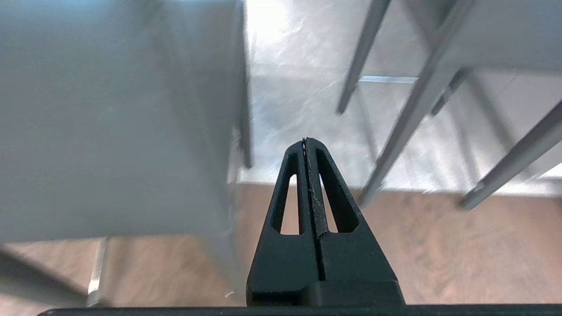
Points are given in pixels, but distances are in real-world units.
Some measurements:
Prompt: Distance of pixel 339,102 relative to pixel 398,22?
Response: 0.831 m

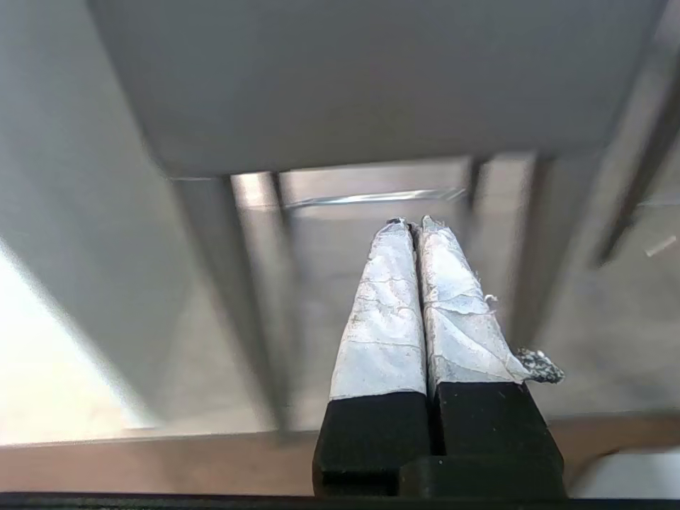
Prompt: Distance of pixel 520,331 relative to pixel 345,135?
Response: 0.344 m

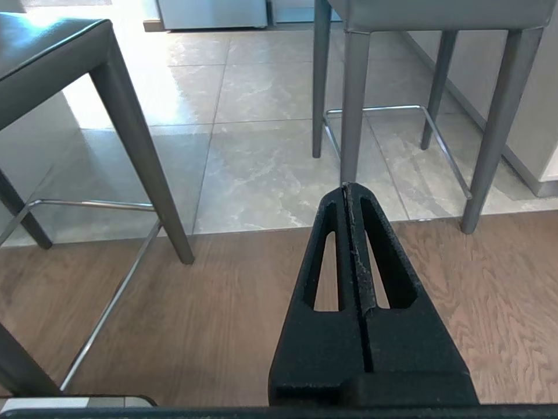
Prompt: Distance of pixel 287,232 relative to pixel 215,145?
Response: 0.519 m

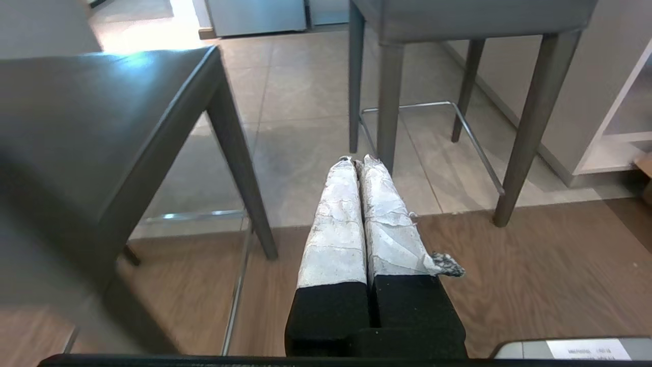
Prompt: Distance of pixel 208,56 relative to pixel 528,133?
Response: 0.690 m

